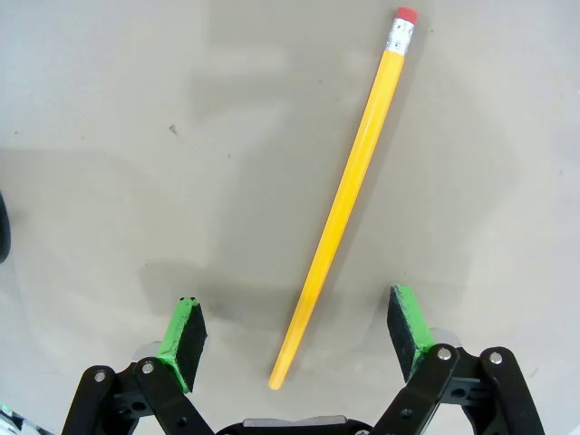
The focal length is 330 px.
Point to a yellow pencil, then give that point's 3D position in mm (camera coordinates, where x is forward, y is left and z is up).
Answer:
(349, 195), at (118, -21, 11)

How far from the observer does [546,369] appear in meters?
0.175

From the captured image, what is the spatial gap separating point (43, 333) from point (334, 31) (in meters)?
0.245

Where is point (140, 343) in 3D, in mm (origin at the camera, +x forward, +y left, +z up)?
(165, 86, -67)

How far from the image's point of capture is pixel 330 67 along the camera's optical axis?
0.102m

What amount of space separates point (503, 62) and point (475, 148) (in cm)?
3.7

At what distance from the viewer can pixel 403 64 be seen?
100 mm

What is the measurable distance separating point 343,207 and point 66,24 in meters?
0.136

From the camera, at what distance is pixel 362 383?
0.174m

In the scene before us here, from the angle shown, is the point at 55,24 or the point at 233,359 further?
the point at 233,359

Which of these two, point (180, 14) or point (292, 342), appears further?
point (292, 342)

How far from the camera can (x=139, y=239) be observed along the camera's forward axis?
13.4 cm

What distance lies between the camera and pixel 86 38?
3.75 inches

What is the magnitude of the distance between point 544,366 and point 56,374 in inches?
14.74

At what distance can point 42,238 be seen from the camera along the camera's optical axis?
13.7 cm

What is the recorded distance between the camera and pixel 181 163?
0.119m

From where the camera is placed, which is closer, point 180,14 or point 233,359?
point 180,14

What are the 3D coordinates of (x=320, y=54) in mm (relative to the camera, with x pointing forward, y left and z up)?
(100, -10, 58)
